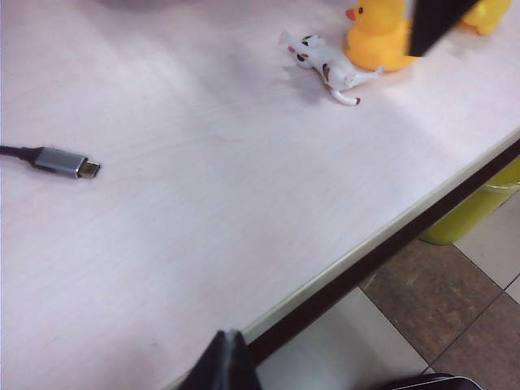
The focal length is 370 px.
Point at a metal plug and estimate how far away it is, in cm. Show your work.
Location: (61, 161)
Edge pixels: (47, 170), (52, 148)
Size in the image = √((52 - 47)² + (170 - 148)²) = 23 px
Real size ≈ 1.1 cm
Distance = focal length · real size / size in the image = 370 · 1.1 / 23 = 17.7 cm
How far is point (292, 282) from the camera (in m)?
0.15
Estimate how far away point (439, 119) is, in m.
0.21
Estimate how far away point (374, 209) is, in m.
0.18
